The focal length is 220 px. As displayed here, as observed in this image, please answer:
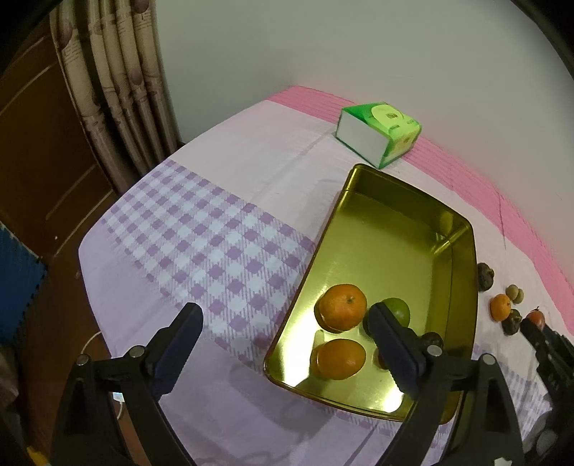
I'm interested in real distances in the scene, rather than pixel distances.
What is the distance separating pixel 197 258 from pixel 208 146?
0.636 ft

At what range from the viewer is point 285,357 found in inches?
6.81

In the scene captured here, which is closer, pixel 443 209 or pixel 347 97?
pixel 443 209

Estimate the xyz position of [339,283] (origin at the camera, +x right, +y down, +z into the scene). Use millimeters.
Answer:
(52, 38, 211)

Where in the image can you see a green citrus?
(396, 310)

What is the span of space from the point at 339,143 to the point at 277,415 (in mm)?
373

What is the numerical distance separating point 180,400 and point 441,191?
454 millimetres

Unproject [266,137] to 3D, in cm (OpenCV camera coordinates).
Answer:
(-3.1, -17.0, 32.4)

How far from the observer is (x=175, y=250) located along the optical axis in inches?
8.54

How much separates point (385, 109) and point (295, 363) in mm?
388

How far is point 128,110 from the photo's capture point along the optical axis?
2.008ft

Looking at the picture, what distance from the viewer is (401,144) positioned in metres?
0.293

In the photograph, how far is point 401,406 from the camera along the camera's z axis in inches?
5.87

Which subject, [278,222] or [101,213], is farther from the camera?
[101,213]

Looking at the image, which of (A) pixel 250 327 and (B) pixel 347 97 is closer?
(A) pixel 250 327

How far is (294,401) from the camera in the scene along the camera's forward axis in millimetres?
154

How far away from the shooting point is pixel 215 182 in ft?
0.875

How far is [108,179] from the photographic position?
29.84 inches
